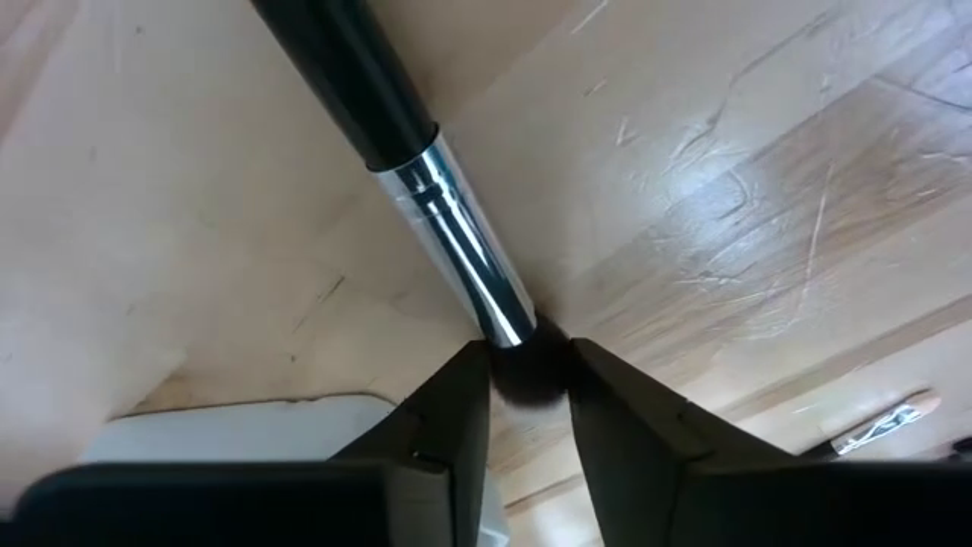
Quick check: width of the silver ferrule @ (427, 187)? (in cm) 1.2 cm
Give me the range from the camera to the dark-handled brush @ (328, 32). (in cm) 6.0 cm
